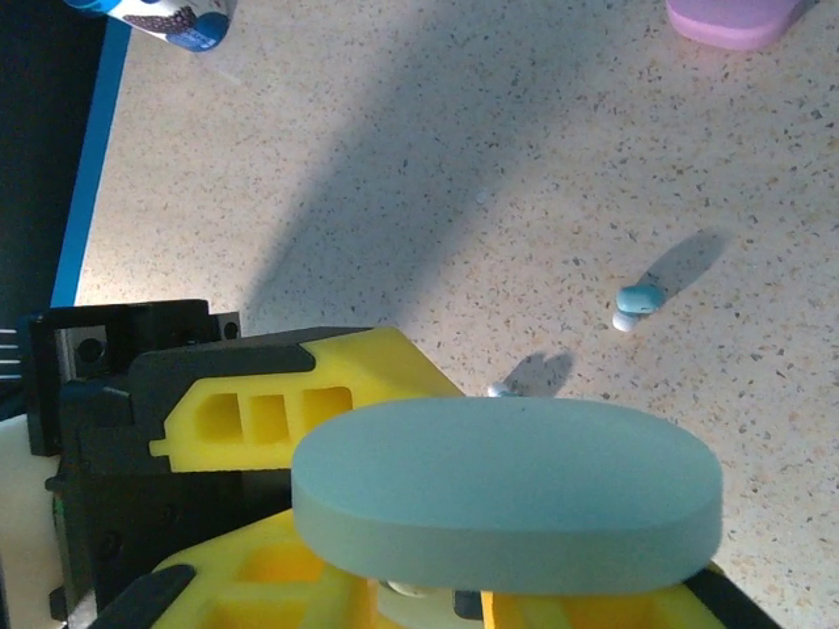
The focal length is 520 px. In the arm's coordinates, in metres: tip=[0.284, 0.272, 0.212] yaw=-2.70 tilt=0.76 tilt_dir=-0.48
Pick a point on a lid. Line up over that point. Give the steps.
Lid: at (505, 492)
Spot straight below the gripper: (623, 426)
Offset right in the picture ≈ 0.025 m, after correcting for the viewing angle (in raw pixels, the point is left of the landing spot)
Offset up in the picture ≈ 0.010 m, after correcting for the viewing angle (in raw pixels, the point is below the landing spot)
Picture right, in the arm's axes = (cos(yaw), sin(yaw)) = (cos(-2.70), sin(-2.70)) = (-0.904, -0.427)
Picture up, in the arm's axes = (-sin(yaw), cos(yaw)) = (0.427, -0.904)
Move = offset right × picture right + offset up × picture up = 0.025 × (-0.904, -0.427) + 0.010 × (0.427, -0.904) = (-0.018, -0.020) m
Target = tip + move = (0.284, 0.272) + (-0.018, -0.020) = (0.266, 0.252) m
Distance to move = √((-0.018)² + (-0.020)²) = 0.027 m
Lined up before the move (within 0.02 m)? 0.027 ≥ 0.02, so no
